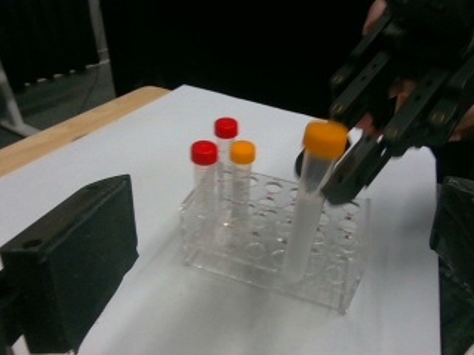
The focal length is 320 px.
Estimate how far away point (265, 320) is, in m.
0.269
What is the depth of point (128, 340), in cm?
24.6
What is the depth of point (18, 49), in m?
1.957
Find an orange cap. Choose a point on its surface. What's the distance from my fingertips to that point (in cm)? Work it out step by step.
Where the fingertips would meet: at (280, 199), depth ≈ 11.4 cm
Orange cap: at (326, 132), depth ≈ 15.4 cm
Ahead = object depth - fingertip depth = 15.4 - 11.4 = 4.0 cm
Right of the fingertips ≈ 2.5 cm
Down from the fingertips ≈ -2.9 cm
Total distance = √(ahead² + right² + down²) = √(4.0² + 2.5² + (-2.9)²) = 5.5 cm
